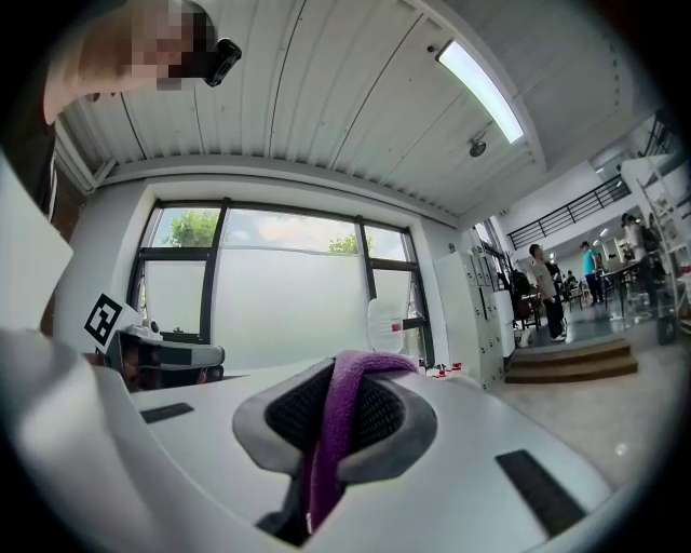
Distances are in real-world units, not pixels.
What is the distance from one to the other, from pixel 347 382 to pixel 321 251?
1.823 meters

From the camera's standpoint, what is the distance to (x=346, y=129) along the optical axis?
123.3cm

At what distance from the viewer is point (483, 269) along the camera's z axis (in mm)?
1914

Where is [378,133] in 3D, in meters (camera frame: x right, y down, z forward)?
(0.356, -1.455, 1.280)

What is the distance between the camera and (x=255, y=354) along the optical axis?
1302mm

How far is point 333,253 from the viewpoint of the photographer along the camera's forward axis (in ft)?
6.261

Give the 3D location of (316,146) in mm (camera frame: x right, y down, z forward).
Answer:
(-264, -1372, 1393)

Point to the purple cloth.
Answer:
[339, 420]

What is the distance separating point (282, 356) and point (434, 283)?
81.13 inches

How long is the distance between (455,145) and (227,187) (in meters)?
2.553

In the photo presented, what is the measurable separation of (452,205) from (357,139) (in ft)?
6.823

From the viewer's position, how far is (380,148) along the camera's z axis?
1456mm

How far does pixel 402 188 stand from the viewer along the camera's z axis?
206.3cm

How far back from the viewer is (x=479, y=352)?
4.646ft

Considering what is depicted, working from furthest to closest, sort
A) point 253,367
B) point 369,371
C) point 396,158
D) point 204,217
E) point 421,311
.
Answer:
point 421,311
point 396,158
point 204,217
point 253,367
point 369,371

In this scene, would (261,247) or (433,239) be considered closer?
(261,247)

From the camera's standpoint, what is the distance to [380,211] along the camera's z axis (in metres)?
2.106

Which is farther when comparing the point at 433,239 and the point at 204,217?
the point at 433,239
